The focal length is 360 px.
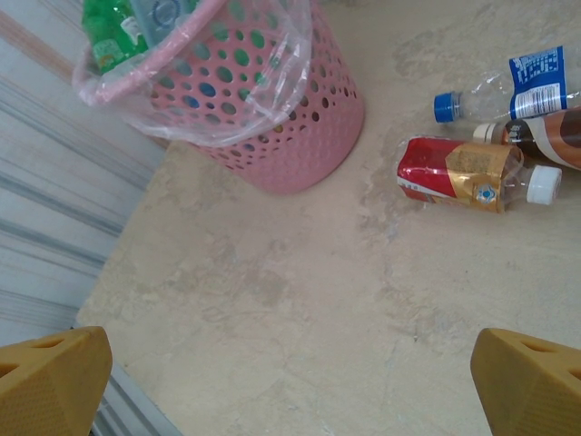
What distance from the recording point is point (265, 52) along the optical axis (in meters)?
0.298

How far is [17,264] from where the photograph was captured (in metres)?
0.654

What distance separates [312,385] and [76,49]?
69.5 cm

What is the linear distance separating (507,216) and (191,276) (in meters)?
0.413

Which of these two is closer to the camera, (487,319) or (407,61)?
(487,319)

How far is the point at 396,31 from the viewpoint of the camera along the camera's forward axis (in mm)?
509

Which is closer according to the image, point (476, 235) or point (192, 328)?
point (476, 235)

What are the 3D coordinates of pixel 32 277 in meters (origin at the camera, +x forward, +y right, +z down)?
(0.675, -0.488, 0.117)

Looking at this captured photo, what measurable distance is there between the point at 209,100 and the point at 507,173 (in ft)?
0.840

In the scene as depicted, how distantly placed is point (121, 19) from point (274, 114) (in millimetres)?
195

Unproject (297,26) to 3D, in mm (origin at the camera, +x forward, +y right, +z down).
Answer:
(300, 8, -160)

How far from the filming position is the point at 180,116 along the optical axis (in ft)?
1.054

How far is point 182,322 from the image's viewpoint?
501 mm

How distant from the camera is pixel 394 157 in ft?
1.371

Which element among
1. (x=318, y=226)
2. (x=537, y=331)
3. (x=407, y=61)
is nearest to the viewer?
(x=537, y=331)

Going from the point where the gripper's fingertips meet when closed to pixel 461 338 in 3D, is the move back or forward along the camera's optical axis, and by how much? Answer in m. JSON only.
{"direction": "forward", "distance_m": 0.207}

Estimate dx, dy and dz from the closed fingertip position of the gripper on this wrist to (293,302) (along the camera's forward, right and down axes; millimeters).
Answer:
(317, 5, 65)

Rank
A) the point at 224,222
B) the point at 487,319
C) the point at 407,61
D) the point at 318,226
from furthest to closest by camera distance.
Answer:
the point at 224,222 > the point at 407,61 > the point at 318,226 > the point at 487,319

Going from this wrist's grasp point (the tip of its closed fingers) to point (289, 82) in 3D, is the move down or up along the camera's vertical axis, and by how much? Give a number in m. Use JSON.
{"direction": "up", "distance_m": 0.154}

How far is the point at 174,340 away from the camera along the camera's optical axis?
49.5cm

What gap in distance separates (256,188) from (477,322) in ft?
1.109

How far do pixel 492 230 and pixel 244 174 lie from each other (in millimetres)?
277

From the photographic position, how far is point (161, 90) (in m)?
0.288

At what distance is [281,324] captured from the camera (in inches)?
16.04

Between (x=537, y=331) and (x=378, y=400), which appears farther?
(x=378, y=400)

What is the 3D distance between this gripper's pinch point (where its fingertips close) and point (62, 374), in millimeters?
53

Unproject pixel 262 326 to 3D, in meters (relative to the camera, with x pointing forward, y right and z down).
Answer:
(0.421, -0.030, 0.130)
